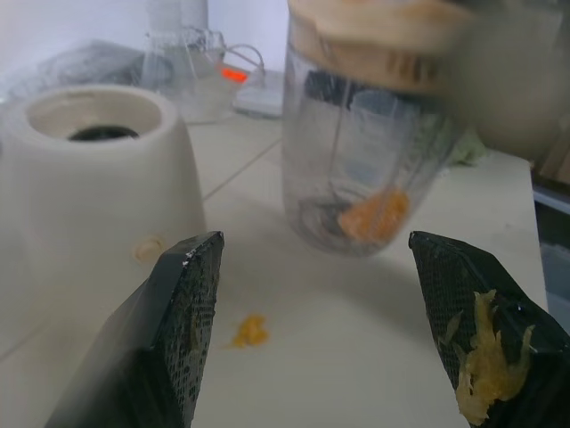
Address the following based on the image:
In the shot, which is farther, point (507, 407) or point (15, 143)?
point (15, 143)

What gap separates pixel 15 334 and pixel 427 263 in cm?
29.9

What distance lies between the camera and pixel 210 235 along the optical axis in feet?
0.318

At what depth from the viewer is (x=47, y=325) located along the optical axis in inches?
10.52

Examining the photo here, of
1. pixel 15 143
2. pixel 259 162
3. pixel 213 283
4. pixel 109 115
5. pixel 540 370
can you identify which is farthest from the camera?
pixel 259 162

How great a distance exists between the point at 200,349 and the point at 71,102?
24.7 cm

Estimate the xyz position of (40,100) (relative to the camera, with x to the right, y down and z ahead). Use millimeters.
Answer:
(-166, -79, 241)

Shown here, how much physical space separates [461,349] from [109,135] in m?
0.252

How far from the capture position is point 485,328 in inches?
2.60

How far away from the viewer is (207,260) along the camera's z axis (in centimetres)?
8.5

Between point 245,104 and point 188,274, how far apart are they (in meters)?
0.561

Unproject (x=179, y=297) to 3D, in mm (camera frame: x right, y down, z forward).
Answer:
(-19, 15, 65)

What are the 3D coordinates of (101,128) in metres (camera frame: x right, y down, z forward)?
(-0.130, -0.063, 0.254)

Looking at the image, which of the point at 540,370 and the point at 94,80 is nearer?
the point at 540,370

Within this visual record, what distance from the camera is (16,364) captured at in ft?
0.801

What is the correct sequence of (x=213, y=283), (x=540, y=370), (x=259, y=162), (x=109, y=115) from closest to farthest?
(x=540, y=370)
(x=213, y=283)
(x=109, y=115)
(x=259, y=162)

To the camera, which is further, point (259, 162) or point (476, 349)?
point (259, 162)

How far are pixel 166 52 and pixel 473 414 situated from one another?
0.590 meters

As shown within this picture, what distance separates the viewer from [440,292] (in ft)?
0.280

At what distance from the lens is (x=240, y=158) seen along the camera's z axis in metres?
0.493

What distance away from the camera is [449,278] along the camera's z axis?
0.267 feet

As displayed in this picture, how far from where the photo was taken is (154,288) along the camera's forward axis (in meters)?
0.066
